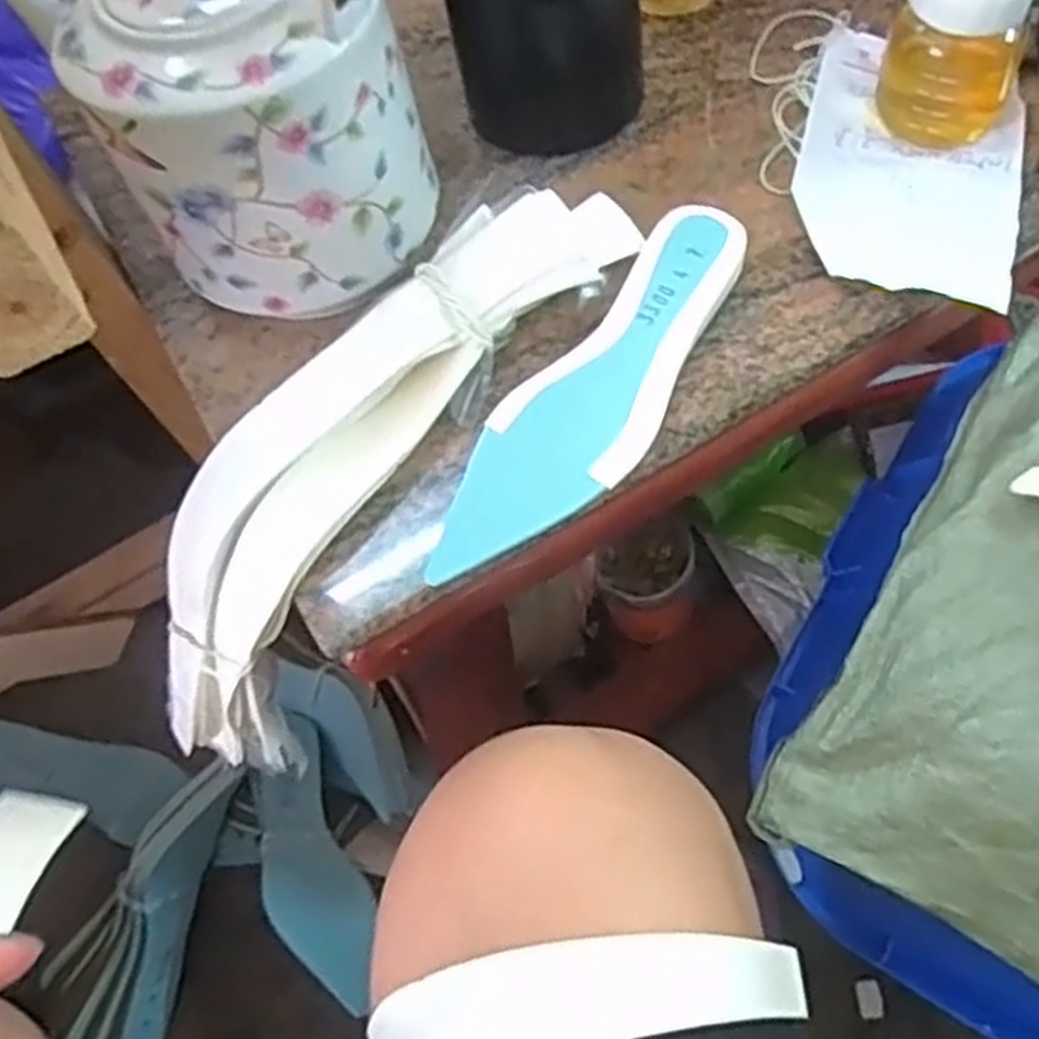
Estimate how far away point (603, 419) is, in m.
0.493
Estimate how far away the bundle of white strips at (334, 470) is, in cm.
52.0
